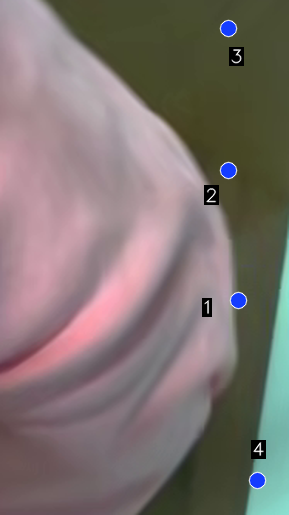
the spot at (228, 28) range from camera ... 492 millimeters
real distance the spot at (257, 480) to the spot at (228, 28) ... 440 millimeters
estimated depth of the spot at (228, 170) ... 634 millimeters
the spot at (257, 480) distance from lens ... 508 millimeters
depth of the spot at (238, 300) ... 583 millimeters
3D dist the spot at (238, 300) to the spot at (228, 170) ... 160 millimeters
